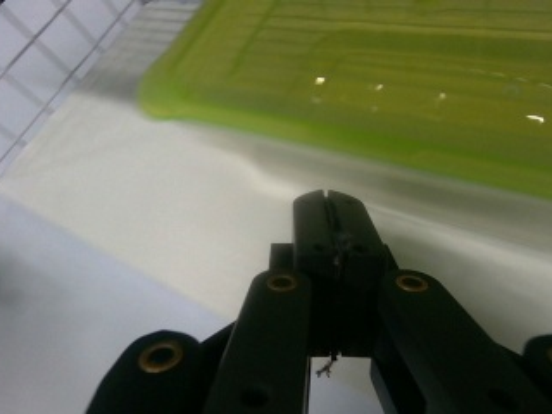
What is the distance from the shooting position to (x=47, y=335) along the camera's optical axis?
0.168 m

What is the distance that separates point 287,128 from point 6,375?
0.162m

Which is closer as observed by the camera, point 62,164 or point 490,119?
point 490,119

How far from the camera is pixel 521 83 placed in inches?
5.29

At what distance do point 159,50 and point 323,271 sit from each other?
194 mm

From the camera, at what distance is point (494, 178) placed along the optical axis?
12.1cm

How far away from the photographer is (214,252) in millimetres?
144

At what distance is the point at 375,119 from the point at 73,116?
0.172 meters

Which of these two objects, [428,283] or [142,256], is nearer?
[428,283]

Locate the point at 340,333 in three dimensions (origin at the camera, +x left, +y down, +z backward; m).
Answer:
(-0.014, 0.027, -0.080)

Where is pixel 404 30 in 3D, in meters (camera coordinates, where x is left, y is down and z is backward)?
(-0.057, -0.079, -0.164)

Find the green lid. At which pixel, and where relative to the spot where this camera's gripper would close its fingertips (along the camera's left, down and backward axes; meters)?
(440, 85), offset (-0.053, -0.054, -0.033)

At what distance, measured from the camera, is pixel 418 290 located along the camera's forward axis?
0.071 meters

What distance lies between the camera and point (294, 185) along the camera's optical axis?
146 millimetres

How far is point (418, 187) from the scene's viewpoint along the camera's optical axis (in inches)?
5.05

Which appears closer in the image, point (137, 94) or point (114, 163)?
point (114, 163)

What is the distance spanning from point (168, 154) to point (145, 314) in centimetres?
7.2

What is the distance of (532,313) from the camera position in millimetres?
101
